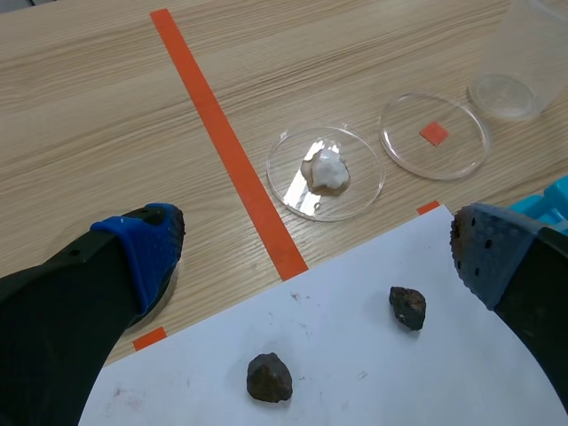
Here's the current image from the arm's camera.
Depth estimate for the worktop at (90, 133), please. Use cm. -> 29.1 centimeters, roughly.
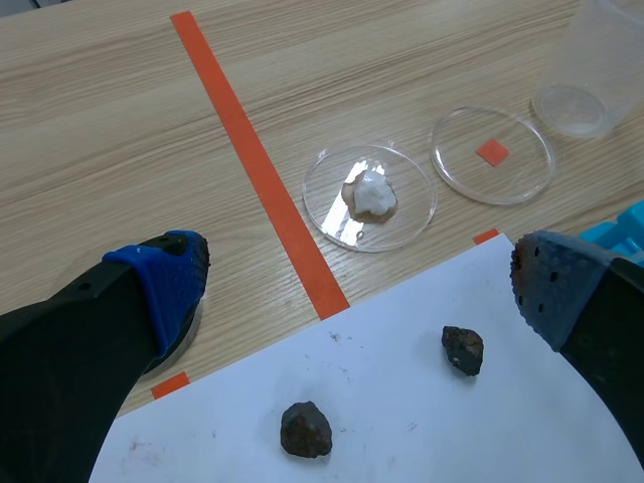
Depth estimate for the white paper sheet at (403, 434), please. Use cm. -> 20.9 centimeters, roughly.
